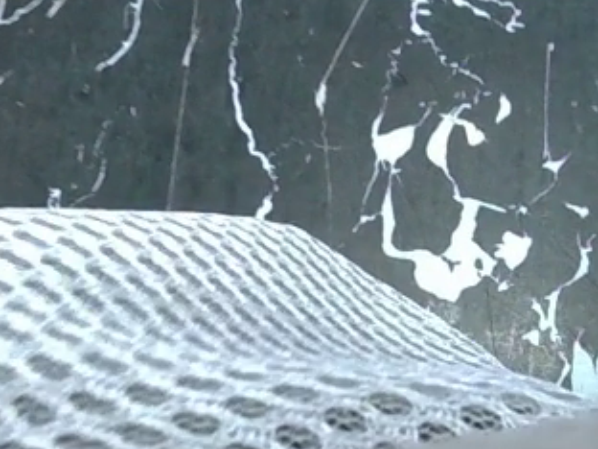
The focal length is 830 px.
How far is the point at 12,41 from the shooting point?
20.2cm

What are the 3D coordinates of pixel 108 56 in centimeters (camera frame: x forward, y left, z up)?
(19.8, 4.6, 4.0)

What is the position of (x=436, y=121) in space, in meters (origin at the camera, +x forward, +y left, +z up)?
(0.182, -0.029, 0.022)

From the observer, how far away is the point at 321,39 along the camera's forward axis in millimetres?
191

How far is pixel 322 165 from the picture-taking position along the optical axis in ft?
0.603

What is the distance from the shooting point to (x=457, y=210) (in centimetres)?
17.7

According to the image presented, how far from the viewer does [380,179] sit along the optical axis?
0.595 feet

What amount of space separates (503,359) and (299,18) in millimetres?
88

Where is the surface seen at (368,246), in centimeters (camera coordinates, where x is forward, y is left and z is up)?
(17.8, -1.5, -0.5)

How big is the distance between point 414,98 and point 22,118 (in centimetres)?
9.2

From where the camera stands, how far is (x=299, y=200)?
7.18 inches

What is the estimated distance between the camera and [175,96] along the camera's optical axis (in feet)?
0.632

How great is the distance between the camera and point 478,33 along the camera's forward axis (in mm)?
186

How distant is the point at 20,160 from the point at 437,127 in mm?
97

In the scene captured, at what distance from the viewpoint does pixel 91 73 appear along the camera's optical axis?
19.7 centimetres
